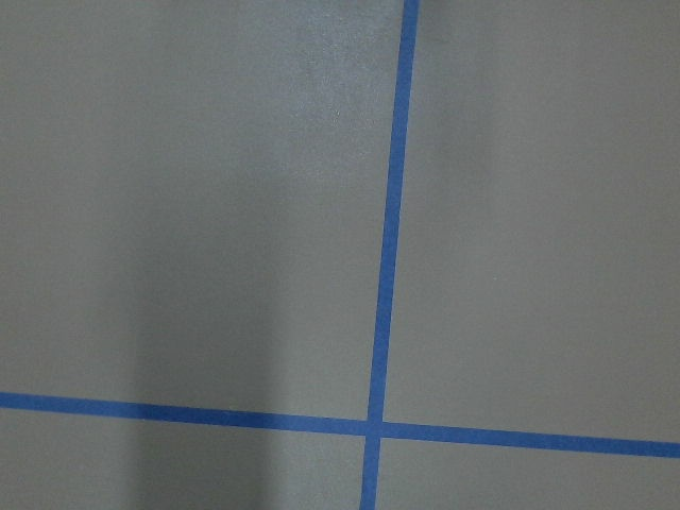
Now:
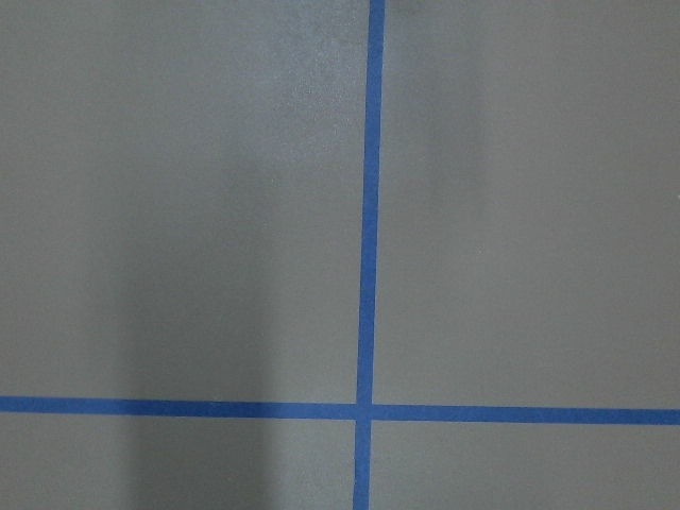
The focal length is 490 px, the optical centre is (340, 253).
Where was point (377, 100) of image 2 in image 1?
[403, 125]
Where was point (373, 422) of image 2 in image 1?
[383, 439]
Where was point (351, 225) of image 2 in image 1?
[371, 245]
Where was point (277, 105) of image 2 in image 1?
[306, 125]
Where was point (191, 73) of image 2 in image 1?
[225, 89]
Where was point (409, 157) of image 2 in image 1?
[431, 182]
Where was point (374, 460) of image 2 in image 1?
[381, 477]
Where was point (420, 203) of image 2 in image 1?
[439, 227]
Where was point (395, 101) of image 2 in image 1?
[421, 127]
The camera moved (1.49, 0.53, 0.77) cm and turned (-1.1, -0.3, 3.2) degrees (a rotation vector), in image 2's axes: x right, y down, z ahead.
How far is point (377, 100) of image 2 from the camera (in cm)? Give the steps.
Same point in image 1: (403, 125)
Lens distortion: small
Without the rotation = (403, 125) rotated by (1.1, 0.3, -3.2) degrees = (398, 111)
Parallax in x = 398 − 377 = 21 px
Pixels from centre = 398 − 340 = 58 px
Depth = (focal length × move right − pixels from centre × move ahead) ÷ parallax = (490 × 1.49 − 58 × 0.77) ÷ 21 = (730.1 − 44.66) ÷ 21 = 685.44 ÷ 21 = 32.6 cm
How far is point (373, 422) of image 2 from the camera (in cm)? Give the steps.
Same point in image 1: (383, 439)
Lens distortion: small
Without the rotation = (383, 439) rotated by (1.1, 0.3, -3.2) degrees = (395, 426)
Parallax in x = 395 − 373 = 22 px
Pixels from centre = 395 − 340 = 55 px
Depth = (focal length × move right − pixels from centre × move ahead) ÷ parallax = (490 × 1.49 − 55 × 0.77) ÷ 22 = (730.1 − 42.35) ÷ 22 = 687.75 ÷ 22 = 31.3 cm
